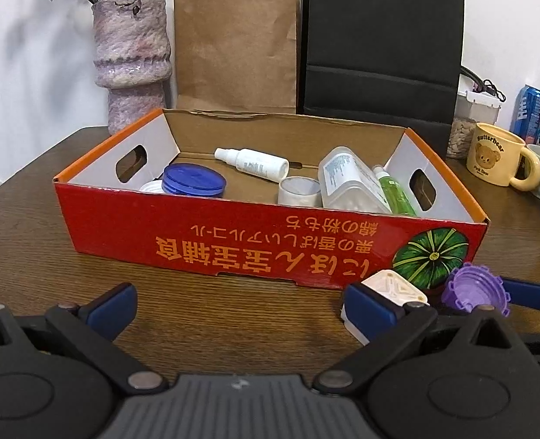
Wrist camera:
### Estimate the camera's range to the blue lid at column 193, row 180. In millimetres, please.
320 millimetres

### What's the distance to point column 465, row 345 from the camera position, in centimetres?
6.9 centimetres

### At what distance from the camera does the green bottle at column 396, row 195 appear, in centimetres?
30.3 centimetres

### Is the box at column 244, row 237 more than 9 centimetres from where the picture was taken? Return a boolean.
true

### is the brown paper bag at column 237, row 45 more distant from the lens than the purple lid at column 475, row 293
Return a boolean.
true

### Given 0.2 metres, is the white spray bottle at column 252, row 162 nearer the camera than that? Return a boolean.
false

